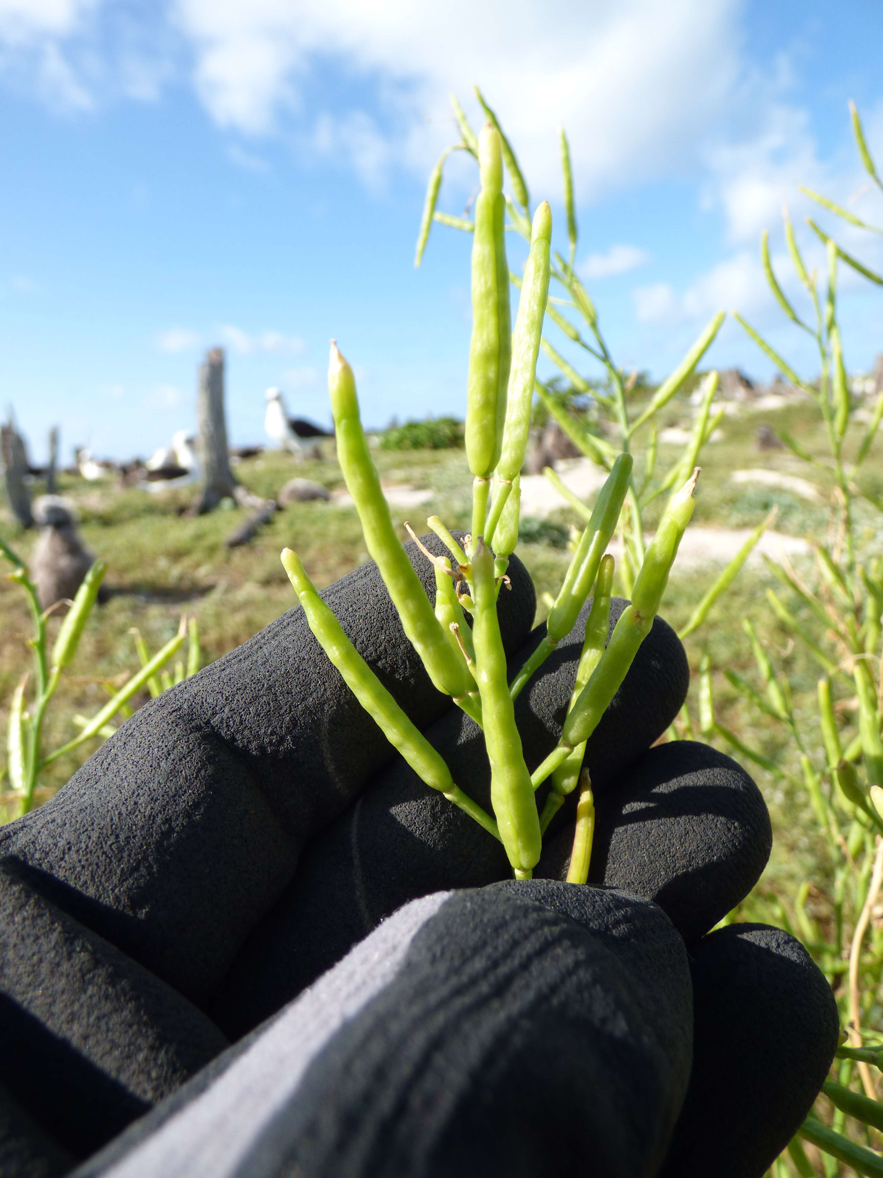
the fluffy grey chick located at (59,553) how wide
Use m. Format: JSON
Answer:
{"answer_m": 0.24}
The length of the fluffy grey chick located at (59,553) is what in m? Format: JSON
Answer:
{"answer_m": 0.46}
